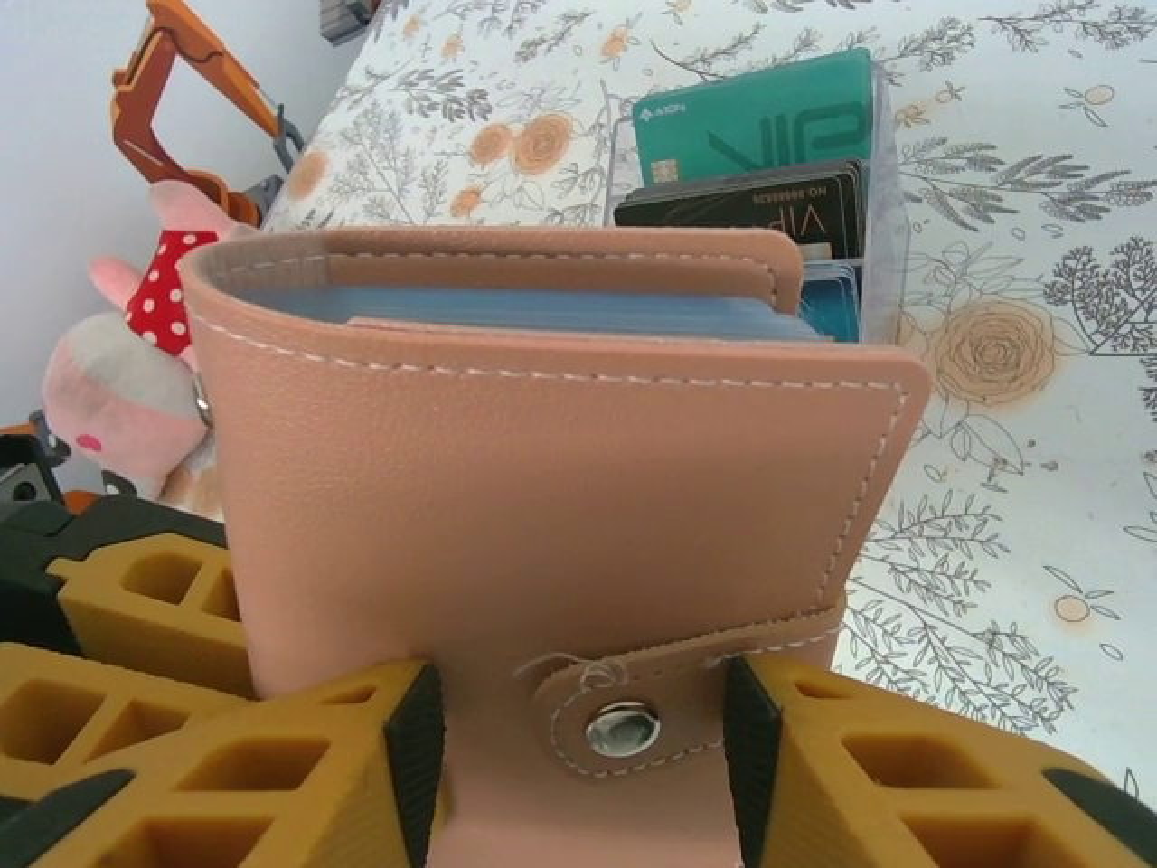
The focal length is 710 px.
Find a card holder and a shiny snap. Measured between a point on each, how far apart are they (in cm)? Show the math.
Card holder: pixel (532, 510), depth: about 7.4 cm
Shiny snap: pixel (624, 727), depth: about 9.0 cm
Offset in the image plane: about 3.1 cm
Depth offset = 9.0 - 7.4 = 1.6 cm
Distance = sqrt(offset in the image plane^2 + depth offset^2) = sqrt(3.1^2 + 1.6^2) = 3.5 cm
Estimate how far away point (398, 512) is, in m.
0.074
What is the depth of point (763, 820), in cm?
7.7
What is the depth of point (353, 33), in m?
0.616
